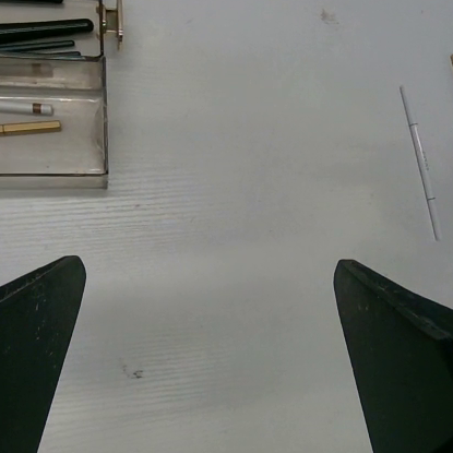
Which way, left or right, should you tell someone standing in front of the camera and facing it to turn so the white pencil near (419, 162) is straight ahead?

left

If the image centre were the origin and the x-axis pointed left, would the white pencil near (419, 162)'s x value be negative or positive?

negative

